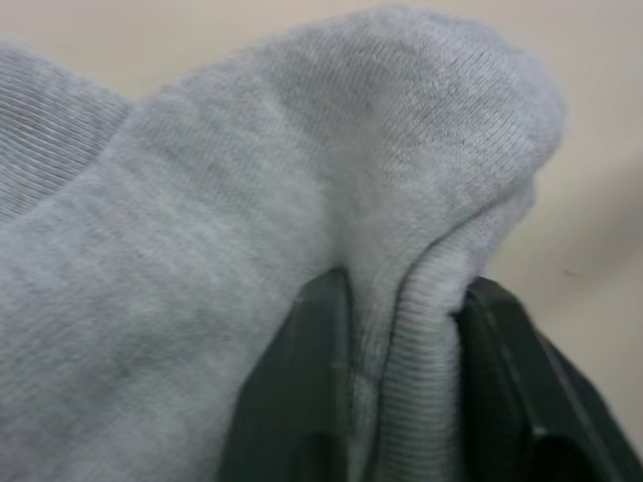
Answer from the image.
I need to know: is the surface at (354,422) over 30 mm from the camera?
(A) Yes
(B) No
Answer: (A) Yes
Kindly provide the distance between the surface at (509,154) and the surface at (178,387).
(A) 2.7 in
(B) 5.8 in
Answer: (A) 2.7 in
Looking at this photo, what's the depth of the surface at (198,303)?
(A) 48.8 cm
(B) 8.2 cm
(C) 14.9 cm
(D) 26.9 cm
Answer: (B) 8.2 cm
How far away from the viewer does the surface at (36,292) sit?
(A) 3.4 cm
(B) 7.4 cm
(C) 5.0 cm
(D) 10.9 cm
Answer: (B) 7.4 cm
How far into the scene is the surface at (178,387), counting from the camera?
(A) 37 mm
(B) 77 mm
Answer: (B) 77 mm
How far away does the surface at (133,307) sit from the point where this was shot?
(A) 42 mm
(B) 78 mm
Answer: (B) 78 mm
